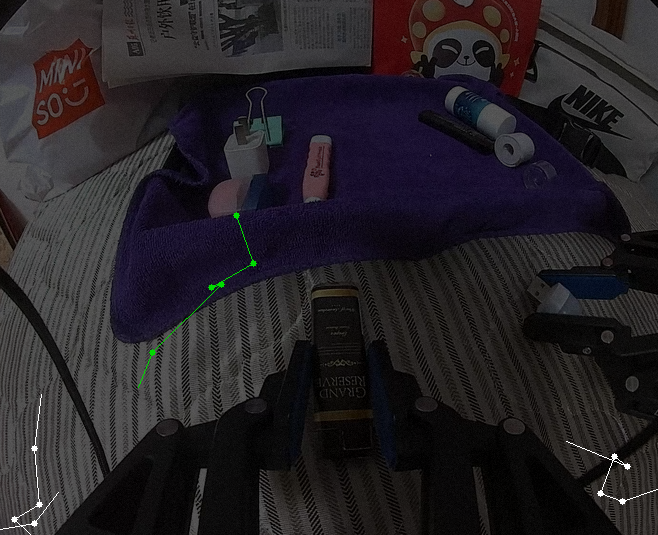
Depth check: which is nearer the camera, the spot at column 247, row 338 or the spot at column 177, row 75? spot at column 247, row 338
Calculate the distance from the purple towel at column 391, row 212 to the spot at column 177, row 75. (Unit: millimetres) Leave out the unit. 204
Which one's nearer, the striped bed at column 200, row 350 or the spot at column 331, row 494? spot at column 331, row 494
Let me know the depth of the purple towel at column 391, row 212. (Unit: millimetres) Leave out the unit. 131
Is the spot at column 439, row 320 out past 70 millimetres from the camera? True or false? True.
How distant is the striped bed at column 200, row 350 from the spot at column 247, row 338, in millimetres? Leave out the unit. 24
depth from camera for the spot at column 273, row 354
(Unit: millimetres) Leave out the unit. 125
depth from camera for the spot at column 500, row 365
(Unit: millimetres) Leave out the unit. 116
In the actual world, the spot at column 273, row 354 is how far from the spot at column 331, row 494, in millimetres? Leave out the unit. 66
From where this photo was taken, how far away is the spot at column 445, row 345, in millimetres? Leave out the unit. 125
